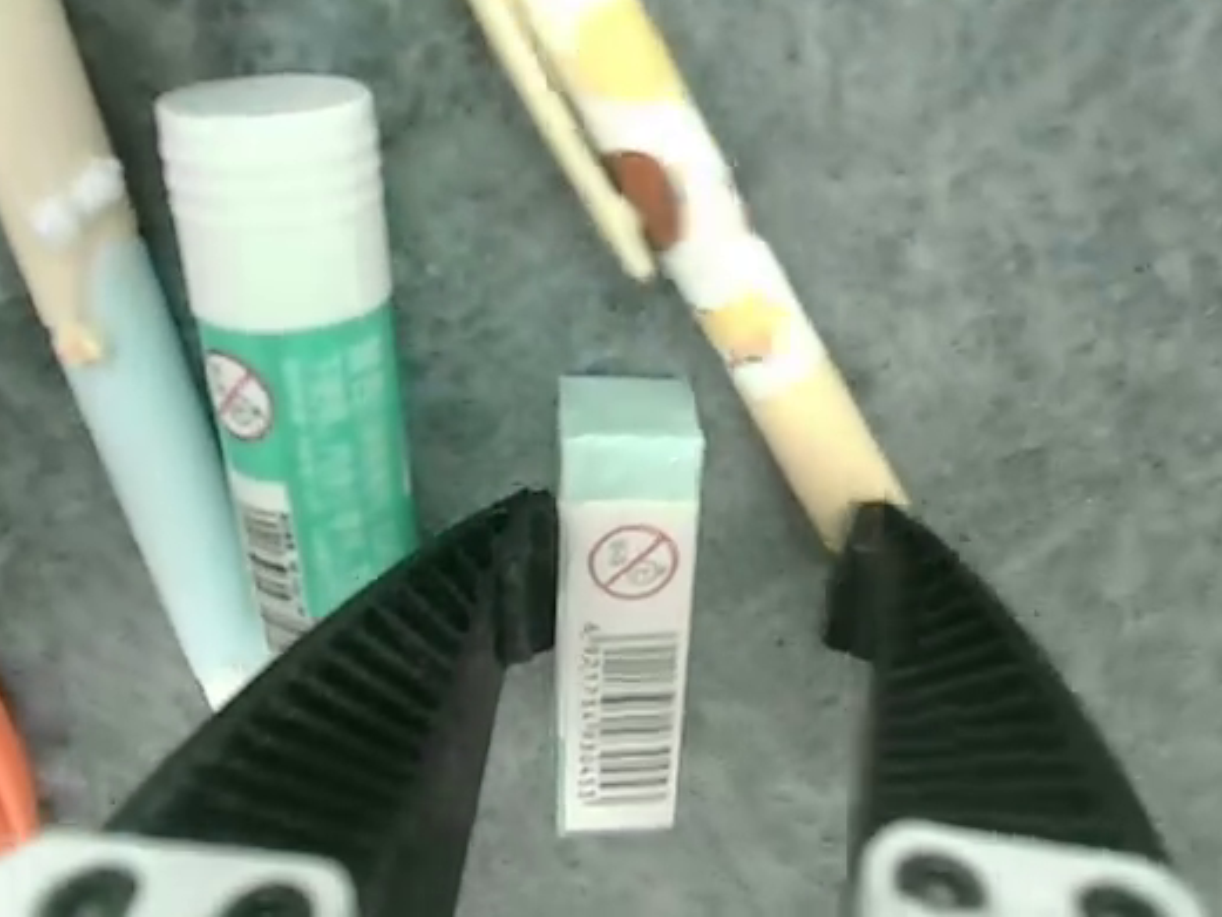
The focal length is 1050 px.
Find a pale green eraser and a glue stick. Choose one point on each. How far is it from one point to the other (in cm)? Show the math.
Pale green eraser: at (627, 613), depth ≈ 11.9 cm
Glue stick: at (292, 355), depth ≈ 9.8 cm
Offset across the image ≈ 4.2 cm
Depth offset = 11.9 − 9.8 = 2.1 cm
Straight-line distance = √(offset across the image² + depth offset²) = √(4.2² + 2.1²) = 4.7 cm
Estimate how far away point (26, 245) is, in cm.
10.1
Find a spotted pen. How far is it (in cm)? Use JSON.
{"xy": [646, 188], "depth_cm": 10.1}
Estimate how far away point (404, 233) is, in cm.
11.2
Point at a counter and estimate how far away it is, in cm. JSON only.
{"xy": [1091, 141], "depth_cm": 10.6}
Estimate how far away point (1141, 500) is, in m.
0.12
